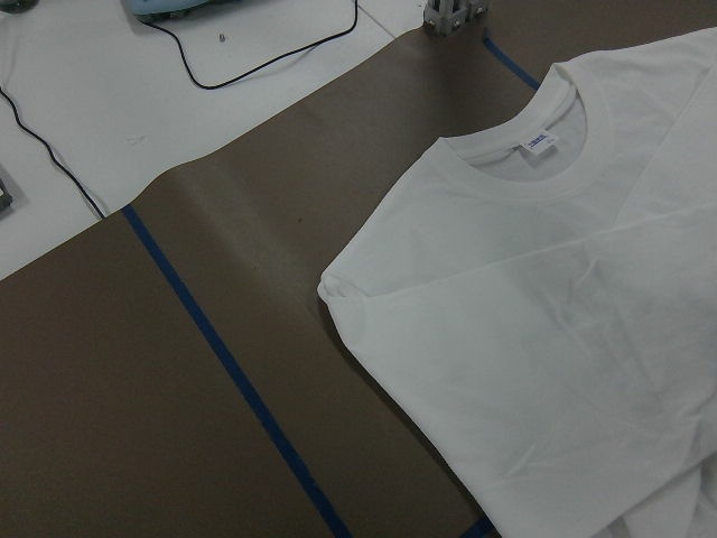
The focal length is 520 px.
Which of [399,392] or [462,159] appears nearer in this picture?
[399,392]

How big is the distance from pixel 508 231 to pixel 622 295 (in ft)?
0.35

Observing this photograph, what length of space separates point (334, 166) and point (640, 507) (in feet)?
1.21

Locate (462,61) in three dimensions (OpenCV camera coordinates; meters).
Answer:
(0.108, -0.221, 0.545)

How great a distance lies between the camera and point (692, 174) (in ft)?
1.55

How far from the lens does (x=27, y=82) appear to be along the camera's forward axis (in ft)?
2.33

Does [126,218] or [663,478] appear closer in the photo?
[663,478]

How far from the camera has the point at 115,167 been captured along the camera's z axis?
64.0 cm

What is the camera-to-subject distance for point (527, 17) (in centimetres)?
56.8

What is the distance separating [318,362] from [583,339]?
211 mm

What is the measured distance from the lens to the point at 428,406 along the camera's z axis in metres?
0.40

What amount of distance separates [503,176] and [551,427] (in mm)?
226

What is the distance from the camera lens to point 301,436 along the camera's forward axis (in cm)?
39.3

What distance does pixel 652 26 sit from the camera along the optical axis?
55.4 cm

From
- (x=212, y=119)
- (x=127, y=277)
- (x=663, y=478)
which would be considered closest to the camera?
(x=663, y=478)

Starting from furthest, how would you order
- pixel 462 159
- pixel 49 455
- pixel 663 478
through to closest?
pixel 462 159
pixel 49 455
pixel 663 478

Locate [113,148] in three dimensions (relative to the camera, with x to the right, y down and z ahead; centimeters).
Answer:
(-30.8, -15.5, 65.3)

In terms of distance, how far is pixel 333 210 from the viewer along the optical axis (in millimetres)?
477

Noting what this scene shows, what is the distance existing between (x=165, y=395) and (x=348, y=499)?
0.17 meters

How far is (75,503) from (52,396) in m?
0.09

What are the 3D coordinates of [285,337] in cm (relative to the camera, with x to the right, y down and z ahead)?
(-6.1, 5.4, 42.7)

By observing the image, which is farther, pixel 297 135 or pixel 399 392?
pixel 297 135

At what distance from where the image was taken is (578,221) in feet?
1.51
